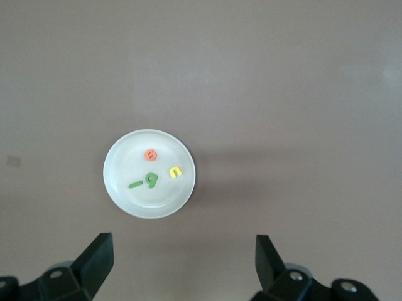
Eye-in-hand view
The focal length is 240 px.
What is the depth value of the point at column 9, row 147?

53.6 cm

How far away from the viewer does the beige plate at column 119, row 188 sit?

54.3 cm

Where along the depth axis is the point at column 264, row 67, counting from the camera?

52.1 cm

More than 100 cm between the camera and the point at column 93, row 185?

No

